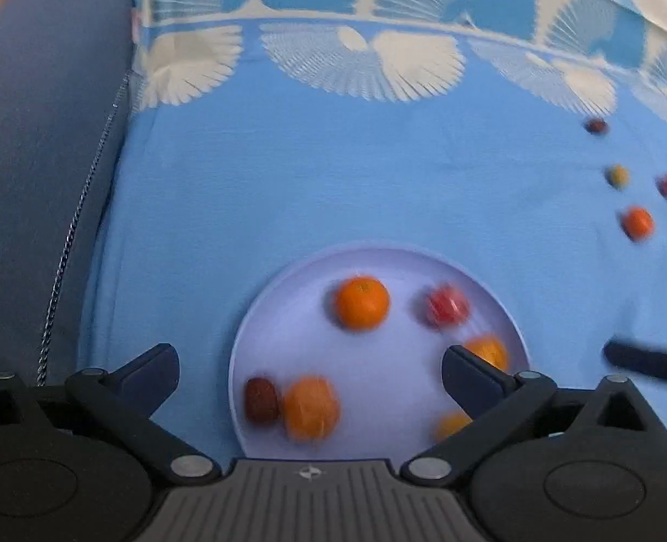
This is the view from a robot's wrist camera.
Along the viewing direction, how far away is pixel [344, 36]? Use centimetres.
47.2 centimetres
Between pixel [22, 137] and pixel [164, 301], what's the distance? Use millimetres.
160 millimetres
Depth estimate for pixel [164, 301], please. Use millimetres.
279 millimetres
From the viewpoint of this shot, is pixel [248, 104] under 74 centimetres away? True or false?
true
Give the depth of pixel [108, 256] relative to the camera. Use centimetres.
28.5 centimetres
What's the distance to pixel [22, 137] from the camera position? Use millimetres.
204 millimetres
